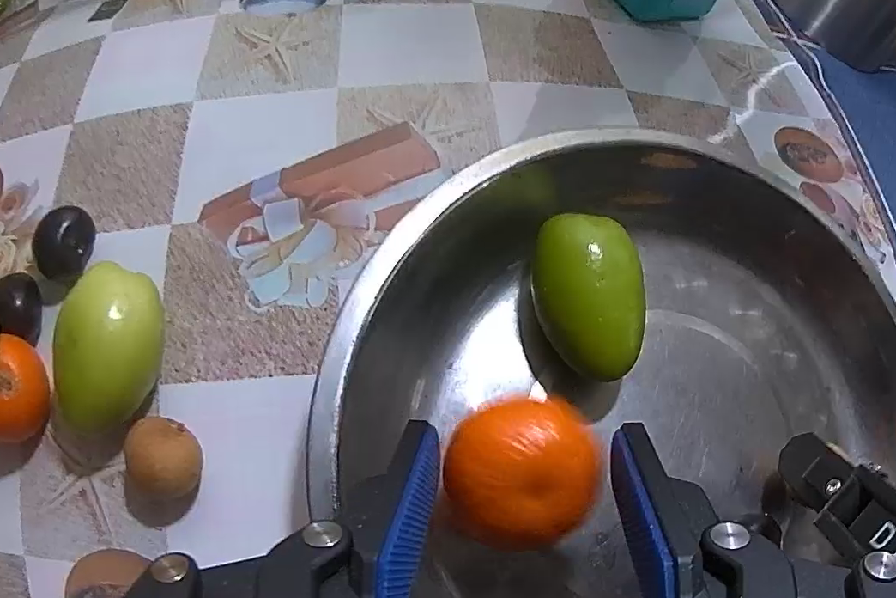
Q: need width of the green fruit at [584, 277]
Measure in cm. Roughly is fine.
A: 3 cm.
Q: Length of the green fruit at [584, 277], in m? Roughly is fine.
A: 0.05 m.
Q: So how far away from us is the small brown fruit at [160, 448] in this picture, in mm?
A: 118 mm.
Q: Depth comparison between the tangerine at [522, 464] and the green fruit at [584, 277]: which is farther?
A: The green fruit.
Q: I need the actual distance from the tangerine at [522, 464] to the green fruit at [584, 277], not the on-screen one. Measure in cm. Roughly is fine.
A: 6 cm.
